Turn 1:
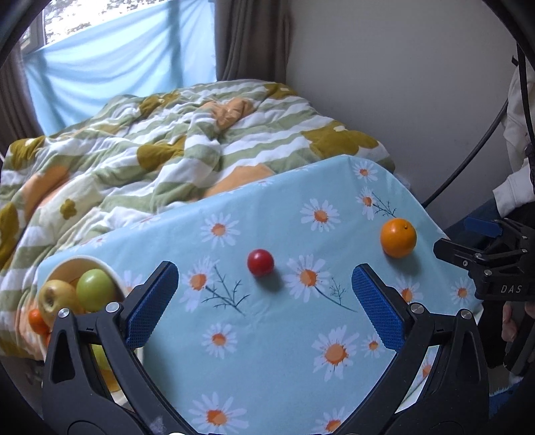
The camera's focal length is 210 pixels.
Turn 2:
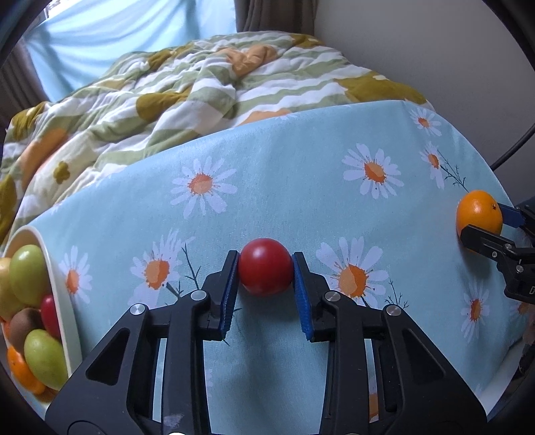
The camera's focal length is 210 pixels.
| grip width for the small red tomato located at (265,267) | 3.0 cm |
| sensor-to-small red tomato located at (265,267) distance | 10.2 cm |
